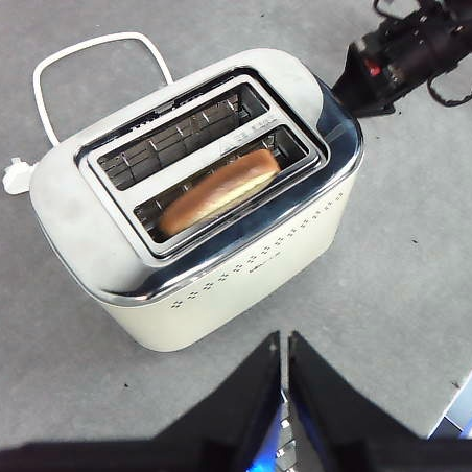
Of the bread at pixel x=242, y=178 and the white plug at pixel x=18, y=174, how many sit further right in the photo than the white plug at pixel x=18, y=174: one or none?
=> one
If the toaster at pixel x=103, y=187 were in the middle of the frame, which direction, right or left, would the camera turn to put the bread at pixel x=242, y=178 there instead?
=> right
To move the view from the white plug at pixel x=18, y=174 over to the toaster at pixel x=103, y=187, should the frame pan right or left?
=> right
